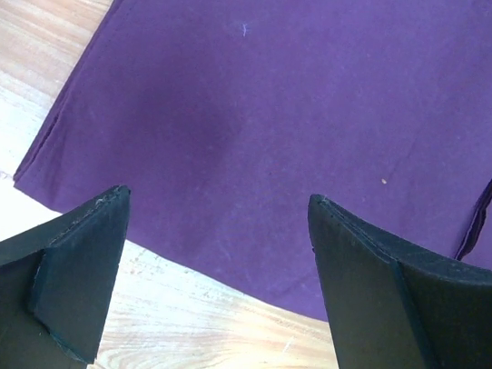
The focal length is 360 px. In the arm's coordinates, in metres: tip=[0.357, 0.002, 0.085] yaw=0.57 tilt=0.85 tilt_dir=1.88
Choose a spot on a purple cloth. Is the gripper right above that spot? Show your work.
Purple cloth: at (266, 69)
Spot straight below the gripper: (186, 177)
Gap right in the image ≈ 0.048 m
Gap up in the image ≈ 0.067 m
Image right, in the arm's axes = (cos(yaw), sin(yaw)) = (cos(0.57), sin(0.57)) = (0.842, 0.540)
Image up, in the arm's axes = (-sin(yaw), cos(yaw)) = (-0.540, 0.842)
Move = gap right × image right + gap up × image up = 0.048 × (0.842, 0.540) + 0.067 × (-0.540, 0.842) = (0.004, 0.082) m
Target = tip + move = (0.357, 0.002) + (0.004, 0.082) = (0.361, 0.084) m
Length of the move = √(0.004² + 0.082²) = 0.082 m
Lined up (within 0.02 m)? 0.082 ≥ 0.02, so no
